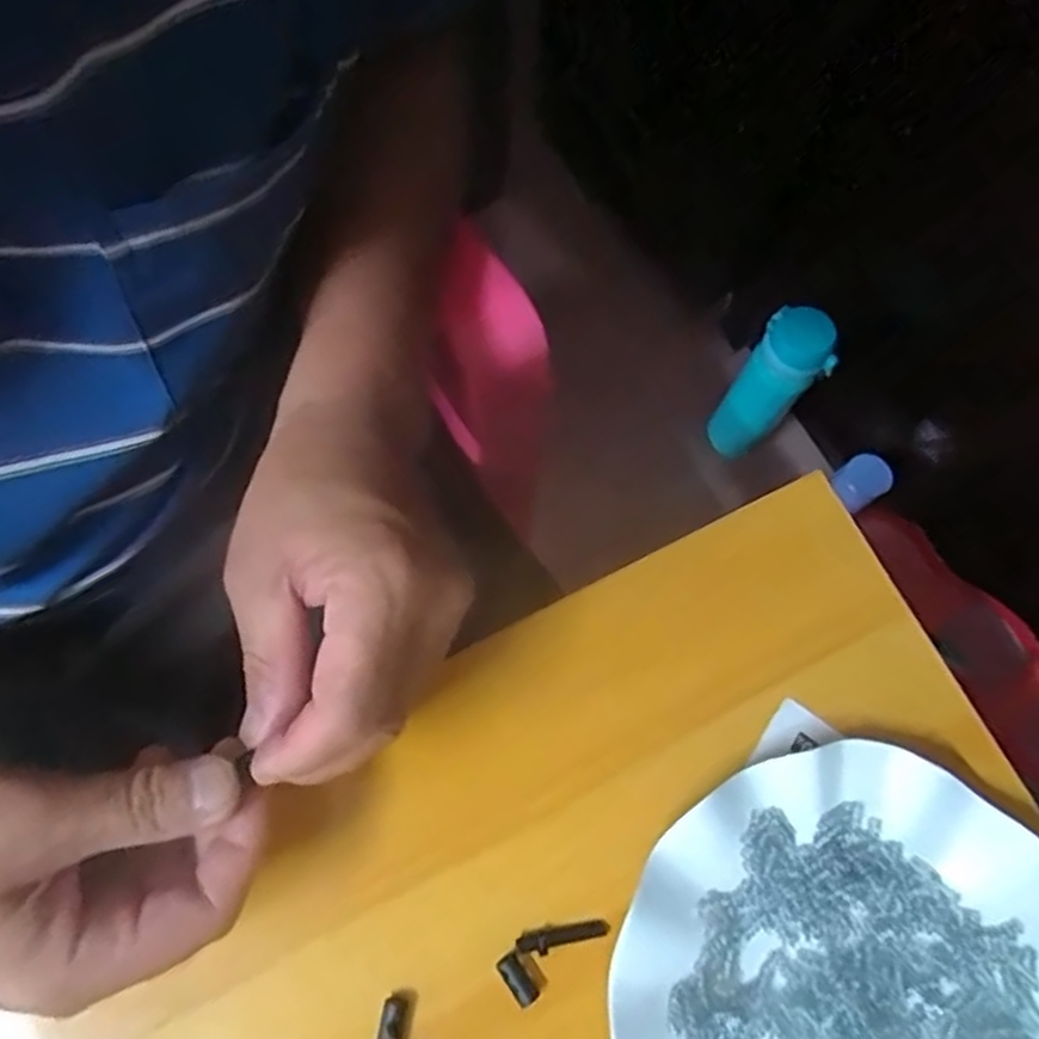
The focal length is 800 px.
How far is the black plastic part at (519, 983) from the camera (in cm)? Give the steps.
Endpoints: (506, 954), (535, 1001)
Physical size ≈ 2.1 cm
Size in the image = √((535 - 506)² + (1001 - 954)²) = 55 px
Depth = focal length × physical size / size in the image = 800 × 2.1 / 55 = 30.5 cm
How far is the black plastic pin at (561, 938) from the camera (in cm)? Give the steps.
Endpoints: (515, 949), (608, 923)
Physical size ≈ 3.8 cm
Size in the image = √((608 - 515)² + (949 - 923)²) = 97 px
Depth = focal length × physical size / size in the image = 800 × 3.8 / 97 = 31.3 cm
